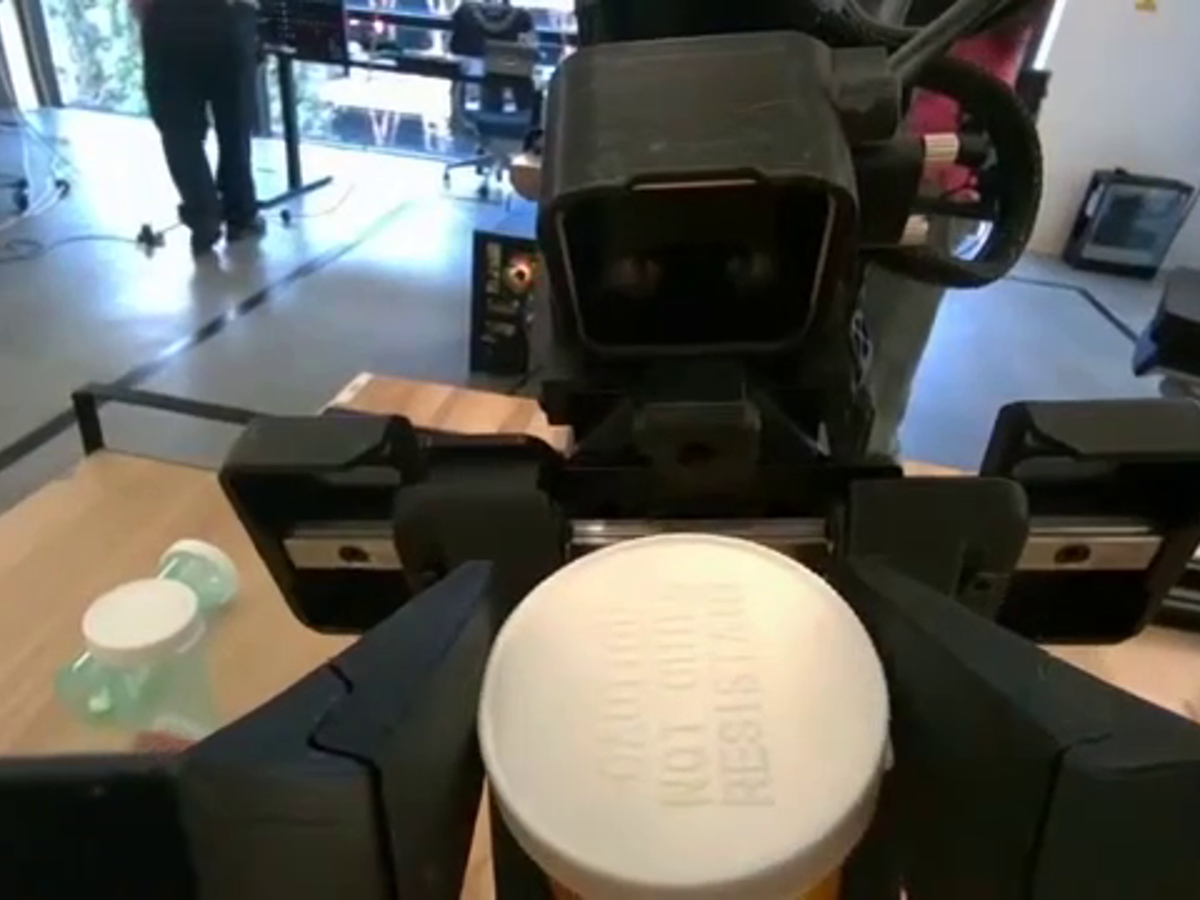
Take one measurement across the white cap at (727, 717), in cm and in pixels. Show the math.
Physical size ≈ 4.1 cm
Endpoints: (481, 717), (886, 717)
Size in the image = 886 − 481 = 405 px
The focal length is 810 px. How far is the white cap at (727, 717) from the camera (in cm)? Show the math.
Depth = focal length × physical size / size in the image = 810 × 4.1 / 405 = 8.2 cm
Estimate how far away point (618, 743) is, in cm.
8.0
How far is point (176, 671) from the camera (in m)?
0.207
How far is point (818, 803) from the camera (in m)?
0.075
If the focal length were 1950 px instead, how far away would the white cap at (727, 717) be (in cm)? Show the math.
Depth = focal length × physical size / size in the image = 1950 × 4.1 / 405 = 19.7 cm
